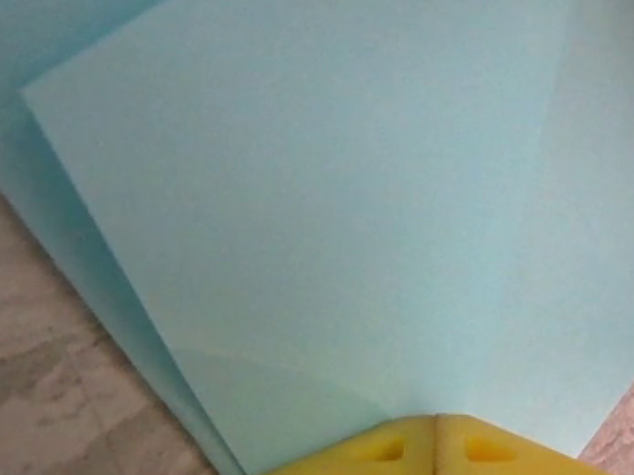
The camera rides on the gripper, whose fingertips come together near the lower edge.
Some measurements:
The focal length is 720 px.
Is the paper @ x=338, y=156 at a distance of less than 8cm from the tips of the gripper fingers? yes
